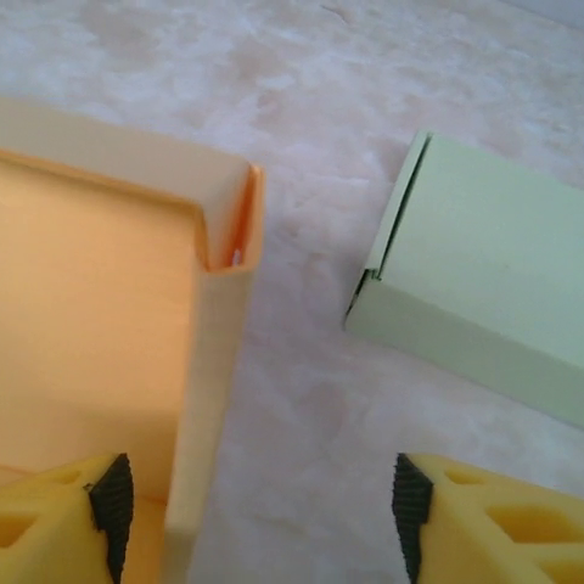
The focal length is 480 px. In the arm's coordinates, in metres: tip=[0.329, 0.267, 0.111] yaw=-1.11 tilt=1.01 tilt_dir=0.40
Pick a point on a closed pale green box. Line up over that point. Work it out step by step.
Closed pale green box: at (517, 280)
Going straight down, the gripper lands at: (234, 534)
Offset right in the picture ~ 0.118 m
Offset up in the picture ~ 0.096 m
Picture right, in the arm's axes = (cos(yaw), sin(yaw)) = (cos(-1.11), sin(-1.11)) = (0.445, -0.896)
Picture up, in the arm's axes = (-sin(yaw), cos(yaw)) = (0.896, 0.445)
Move = offset right * picture right + offset up * picture up = 0.118 * (0.445, -0.896) + 0.096 * (0.896, 0.445) = (0.139, -0.063) m
Goal = tip + move = (0.329, 0.267) + (0.139, -0.063) = (0.468, 0.204) m
Distance to move = sqrt(0.139**2 + (-0.063)**2) = 0.153 m
Lined up to begin with (within 0.02 m)? 0.153 >= 0.02, so no
